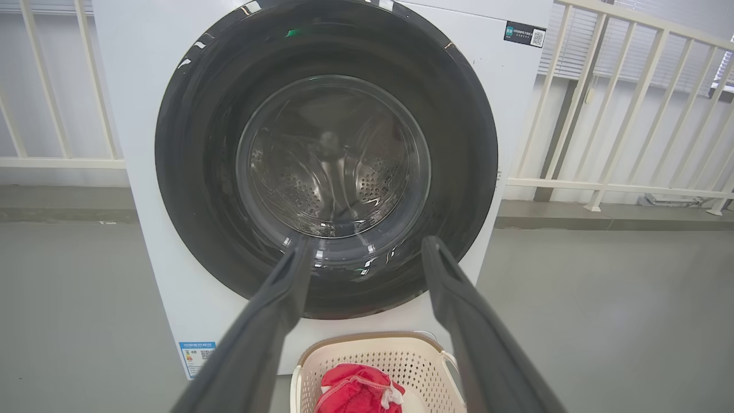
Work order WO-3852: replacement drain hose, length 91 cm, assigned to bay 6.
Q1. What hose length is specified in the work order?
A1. 91 cm

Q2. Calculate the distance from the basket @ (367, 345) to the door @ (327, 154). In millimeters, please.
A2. Best guess: 383 mm.

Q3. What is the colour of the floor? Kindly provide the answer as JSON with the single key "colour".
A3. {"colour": "grey"}

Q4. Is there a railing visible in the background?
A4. Yes, a railing is visible in the background.

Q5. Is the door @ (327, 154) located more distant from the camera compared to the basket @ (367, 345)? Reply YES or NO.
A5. NO

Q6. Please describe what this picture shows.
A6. The picture shows a white front-loading washing machine with a dark round door, a basket holding red fabric in front of it, and two dark gripper fingers in the foreground.

